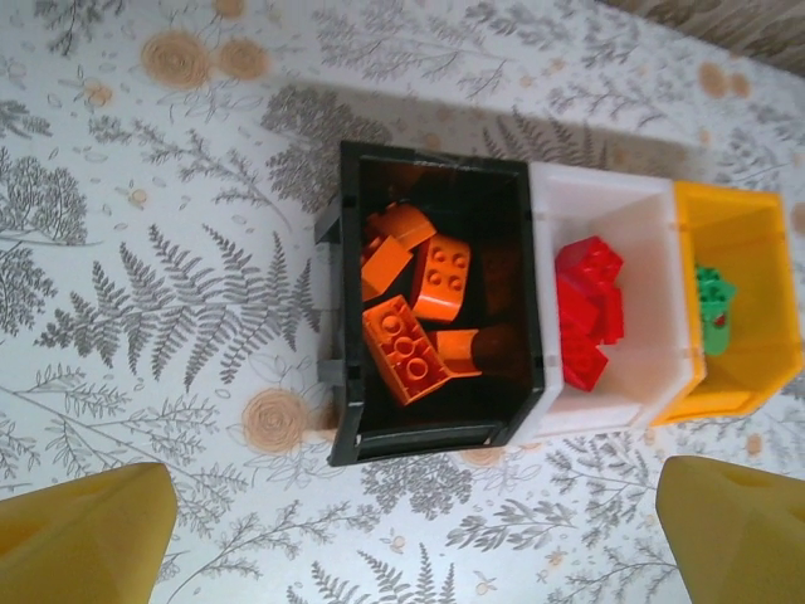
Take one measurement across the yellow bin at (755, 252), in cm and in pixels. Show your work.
True size ≈ 18.1 cm
Edges: (725, 416), (746, 191)
Size in the image = √((746 − 725)² + (416 − 191)²) = 226 px
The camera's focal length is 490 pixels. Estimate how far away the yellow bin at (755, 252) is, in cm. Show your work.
Depth = focal length × true size / size in the image = 490 × 18.1 / 226 = 39.2 cm
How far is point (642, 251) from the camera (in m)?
0.358
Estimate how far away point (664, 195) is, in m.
0.344
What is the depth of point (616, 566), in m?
0.385
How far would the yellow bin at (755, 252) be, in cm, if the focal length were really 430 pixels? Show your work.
Depth = focal length × true size / size in the image = 430 × 18.1 / 226 = 34.4 cm
